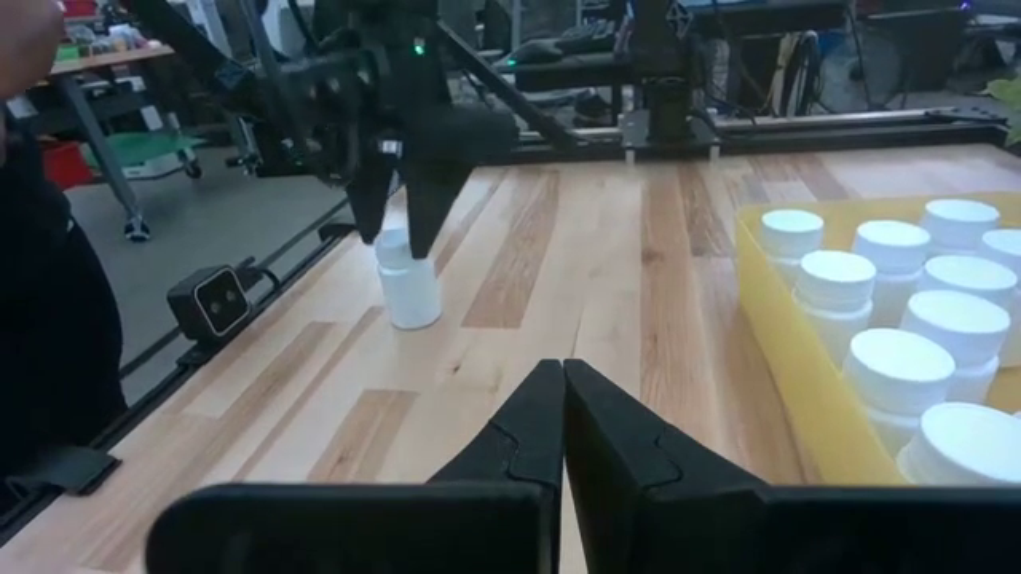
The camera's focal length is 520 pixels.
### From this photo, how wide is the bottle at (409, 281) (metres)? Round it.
about 0.04 metres

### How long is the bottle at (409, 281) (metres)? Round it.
about 0.08 metres

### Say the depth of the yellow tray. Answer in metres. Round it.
about 0.22 metres

